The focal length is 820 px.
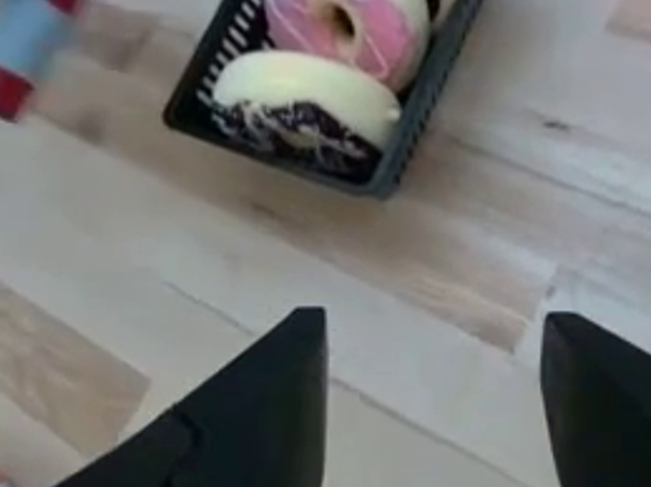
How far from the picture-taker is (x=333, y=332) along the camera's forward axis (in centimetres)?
37.6

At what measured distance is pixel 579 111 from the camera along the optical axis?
1.204 ft

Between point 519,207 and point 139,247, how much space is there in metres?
0.193

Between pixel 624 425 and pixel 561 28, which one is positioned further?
pixel 561 28

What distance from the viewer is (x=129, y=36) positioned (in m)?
0.471

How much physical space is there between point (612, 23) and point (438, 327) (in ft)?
0.539

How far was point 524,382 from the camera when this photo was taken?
34.1 cm

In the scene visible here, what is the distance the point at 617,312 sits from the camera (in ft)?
1.104

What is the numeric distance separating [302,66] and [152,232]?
0.143 m

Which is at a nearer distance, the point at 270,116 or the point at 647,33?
the point at 270,116

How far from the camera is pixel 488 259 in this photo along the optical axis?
14.22 inches

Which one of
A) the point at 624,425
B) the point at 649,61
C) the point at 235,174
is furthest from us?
the point at 235,174

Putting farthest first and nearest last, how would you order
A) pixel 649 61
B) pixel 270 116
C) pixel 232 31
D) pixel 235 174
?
pixel 235 174
pixel 232 31
pixel 649 61
pixel 270 116

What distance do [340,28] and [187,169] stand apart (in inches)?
4.43

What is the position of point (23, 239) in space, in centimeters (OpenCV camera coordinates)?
(-16.4, -0.2, 45.2)

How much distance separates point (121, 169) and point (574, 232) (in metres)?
0.239

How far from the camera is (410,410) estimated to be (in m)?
0.354

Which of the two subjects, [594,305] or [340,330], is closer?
[594,305]

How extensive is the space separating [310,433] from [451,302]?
0.914ft

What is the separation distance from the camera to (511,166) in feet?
1.215

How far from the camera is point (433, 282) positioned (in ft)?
1.203

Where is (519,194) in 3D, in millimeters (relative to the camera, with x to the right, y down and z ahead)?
(88, -22, 365)

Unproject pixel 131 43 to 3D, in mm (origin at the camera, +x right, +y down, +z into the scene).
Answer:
(-110, -115, 468)
